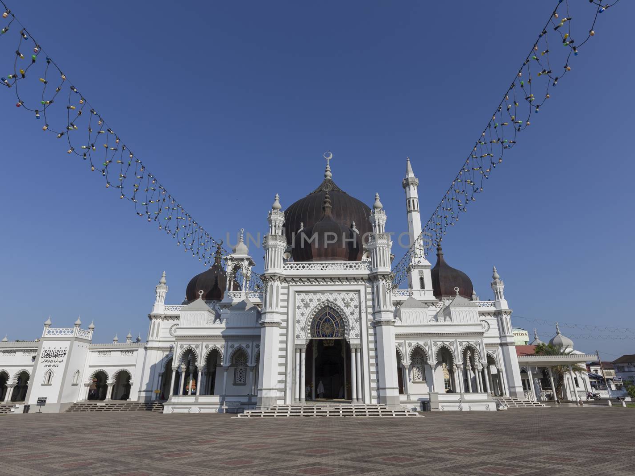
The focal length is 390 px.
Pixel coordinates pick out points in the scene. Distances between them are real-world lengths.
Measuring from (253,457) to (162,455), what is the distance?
7.41 feet

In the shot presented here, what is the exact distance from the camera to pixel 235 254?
127ft

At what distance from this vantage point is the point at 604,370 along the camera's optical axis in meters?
68.8

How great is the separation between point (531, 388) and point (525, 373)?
10.7 ft

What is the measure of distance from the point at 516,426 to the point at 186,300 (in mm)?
30019

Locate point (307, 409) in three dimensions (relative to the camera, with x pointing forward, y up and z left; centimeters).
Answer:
(2101, -935, 54)

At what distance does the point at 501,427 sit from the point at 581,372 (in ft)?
118

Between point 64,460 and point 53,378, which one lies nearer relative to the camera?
point 64,460

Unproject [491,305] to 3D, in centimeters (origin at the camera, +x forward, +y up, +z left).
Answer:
(3283, -582, -1493)

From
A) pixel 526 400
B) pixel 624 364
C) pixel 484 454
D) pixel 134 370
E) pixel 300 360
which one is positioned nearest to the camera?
pixel 484 454

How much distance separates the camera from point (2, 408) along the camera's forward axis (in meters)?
31.1

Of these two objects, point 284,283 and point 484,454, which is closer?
point 484,454

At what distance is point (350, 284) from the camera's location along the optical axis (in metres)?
24.2

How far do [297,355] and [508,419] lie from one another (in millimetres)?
11434

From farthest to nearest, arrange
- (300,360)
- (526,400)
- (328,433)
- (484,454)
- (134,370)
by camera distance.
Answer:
(134,370)
(526,400)
(300,360)
(328,433)
(484,454)

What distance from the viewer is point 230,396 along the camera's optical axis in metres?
25.0

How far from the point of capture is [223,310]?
2795 centimetres

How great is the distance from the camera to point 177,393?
1241 inches

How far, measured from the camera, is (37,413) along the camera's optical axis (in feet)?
94.3

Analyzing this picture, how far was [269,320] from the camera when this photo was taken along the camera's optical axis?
23110 millimetres

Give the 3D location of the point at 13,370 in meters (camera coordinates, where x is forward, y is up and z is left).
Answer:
(33.72, -11.39, 25.96)

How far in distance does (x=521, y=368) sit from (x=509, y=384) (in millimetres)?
11010

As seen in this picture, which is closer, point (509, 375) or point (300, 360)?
point (300, 360)
